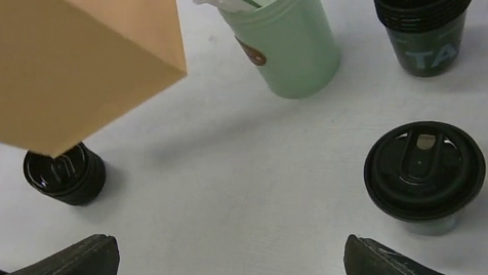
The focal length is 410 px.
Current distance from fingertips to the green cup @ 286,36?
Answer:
13.4 inches
